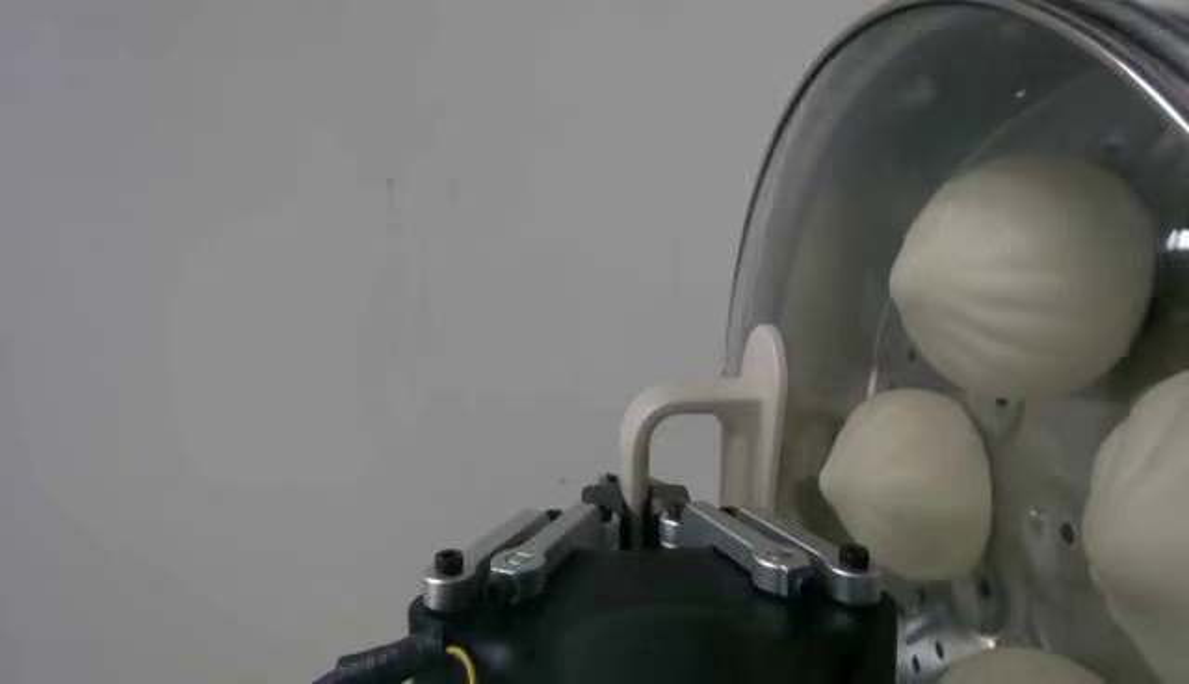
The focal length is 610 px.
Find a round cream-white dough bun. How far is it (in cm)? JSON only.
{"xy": [1026, 259], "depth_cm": 17.2}
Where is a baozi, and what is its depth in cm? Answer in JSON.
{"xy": [1137, 506], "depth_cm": 11.8}
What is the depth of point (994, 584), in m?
0.228
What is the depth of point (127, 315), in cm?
48.4
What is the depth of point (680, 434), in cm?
49.0
